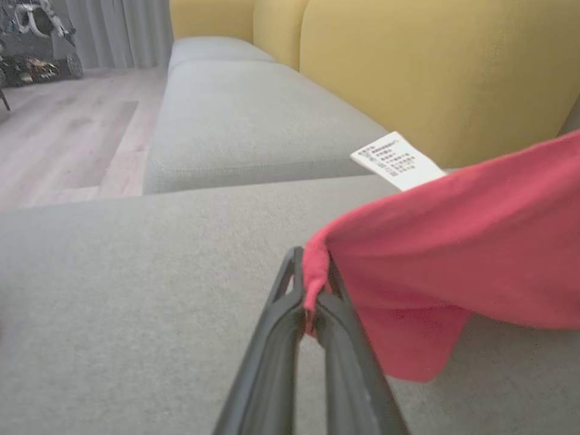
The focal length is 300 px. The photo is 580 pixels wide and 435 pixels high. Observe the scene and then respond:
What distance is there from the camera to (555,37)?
0.491 metres

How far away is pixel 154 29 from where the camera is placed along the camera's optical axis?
3.014 m

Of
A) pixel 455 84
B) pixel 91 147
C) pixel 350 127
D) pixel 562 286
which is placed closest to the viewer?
pixel 562 286

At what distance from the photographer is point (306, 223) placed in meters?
0.316

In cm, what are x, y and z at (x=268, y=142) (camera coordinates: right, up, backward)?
(-4.1, 14.6, -58.2)

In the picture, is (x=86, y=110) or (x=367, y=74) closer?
(x=367, y=74)

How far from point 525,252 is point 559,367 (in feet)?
0.415

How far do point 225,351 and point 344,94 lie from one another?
1008 millimetres

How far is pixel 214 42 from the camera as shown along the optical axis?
199.9cm

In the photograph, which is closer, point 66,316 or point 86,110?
point 66,316

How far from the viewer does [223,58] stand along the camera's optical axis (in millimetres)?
1473

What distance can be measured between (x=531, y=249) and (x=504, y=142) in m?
0.589

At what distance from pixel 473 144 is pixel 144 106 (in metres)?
1.992

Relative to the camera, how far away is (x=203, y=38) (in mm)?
2160

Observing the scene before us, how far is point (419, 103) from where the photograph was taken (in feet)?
2.188

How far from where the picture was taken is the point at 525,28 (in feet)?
1.575

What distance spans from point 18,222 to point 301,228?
0.309 meters

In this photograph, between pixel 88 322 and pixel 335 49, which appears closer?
pixel 88 322

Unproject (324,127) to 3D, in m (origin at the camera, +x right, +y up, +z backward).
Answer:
(0.075, 0.198, -0.652)

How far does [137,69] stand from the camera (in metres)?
3.027

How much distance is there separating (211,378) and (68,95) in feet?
8.839

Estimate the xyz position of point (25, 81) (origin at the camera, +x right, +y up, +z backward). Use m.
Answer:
(-2.087, 1.079, -2.384)

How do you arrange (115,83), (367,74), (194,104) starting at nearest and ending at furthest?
(194,104) < (367,74) < (115,83)
